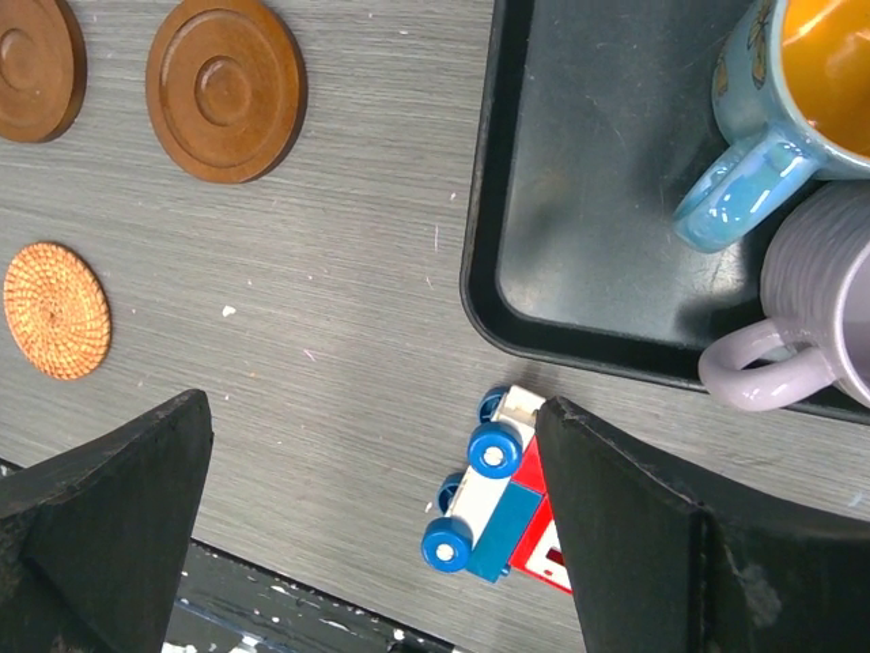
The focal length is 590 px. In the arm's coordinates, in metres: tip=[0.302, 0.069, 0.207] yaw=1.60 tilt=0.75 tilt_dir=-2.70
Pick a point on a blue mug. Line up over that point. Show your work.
Blue mug: pixel (848, 82)
Going straight down, the gripper lands at: (497, 301)
Gap right in the picture ~ 0.149 m
Gap up in the picture ~ 0.103 m
Picture right, in the arm's axes = (cos(yaw), sin(yaw)) = (cos(1.60), sin(1.60)) = (-0.029, 1.000)
Picture up, in the arm's axes = (-sin(yaw), cos(yaw)) = (-1.000, -0.029)
Move = gap right * picture right + gap up * picture up = 0.149 * (-0.029, 1.000) + 0.103 * (-1.000, -0.029) = (-0.107, 0.146) m
New position = tip + move = (0.302, 0.069) + (-0.107, 0.146) = (0.195, 0.215) m
Length of the move = sqrt((-0.107)**2 + 0.146**2) = 0.181 m
Lined up before the move (within 0.02 m)? 0.181 >= 0.02, so no
